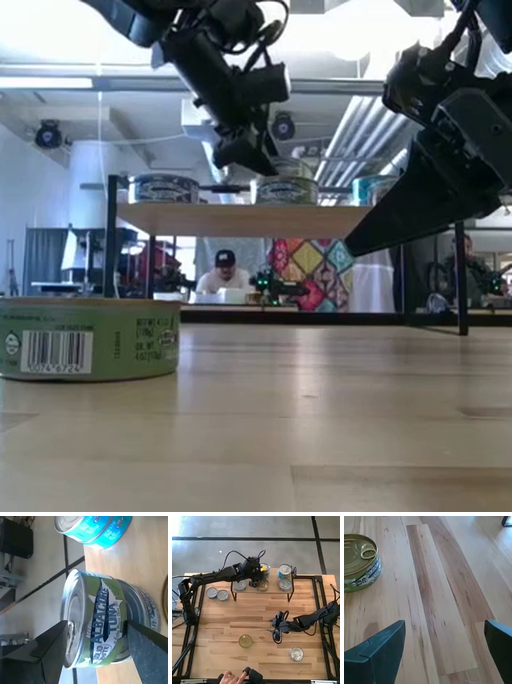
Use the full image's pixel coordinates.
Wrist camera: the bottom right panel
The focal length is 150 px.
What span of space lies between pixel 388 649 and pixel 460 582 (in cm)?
17.4

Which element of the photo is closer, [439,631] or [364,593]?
[439,631]

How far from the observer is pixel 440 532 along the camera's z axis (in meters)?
0.297

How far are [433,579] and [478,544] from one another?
4.86 inches

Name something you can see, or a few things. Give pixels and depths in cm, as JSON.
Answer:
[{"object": "gold-lidded tin", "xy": [344, 561], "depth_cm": 19.9}]

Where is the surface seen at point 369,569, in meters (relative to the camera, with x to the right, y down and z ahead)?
(-0.076, -0.039, 0.201)

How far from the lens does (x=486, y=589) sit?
221 millimetres

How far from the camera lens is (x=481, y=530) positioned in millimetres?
307

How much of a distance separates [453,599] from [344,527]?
252 mm

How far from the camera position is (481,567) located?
247 millimetres

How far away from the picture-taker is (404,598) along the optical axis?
0.207 m

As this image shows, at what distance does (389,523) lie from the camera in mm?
309

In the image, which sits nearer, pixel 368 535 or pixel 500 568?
pixel 500 568

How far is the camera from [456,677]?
15.5 cm

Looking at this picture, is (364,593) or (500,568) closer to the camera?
(364,593)

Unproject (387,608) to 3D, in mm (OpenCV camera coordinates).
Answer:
(-52, 11, 198)

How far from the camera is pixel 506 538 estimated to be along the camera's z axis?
0.295 meters

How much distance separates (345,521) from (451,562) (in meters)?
0.230
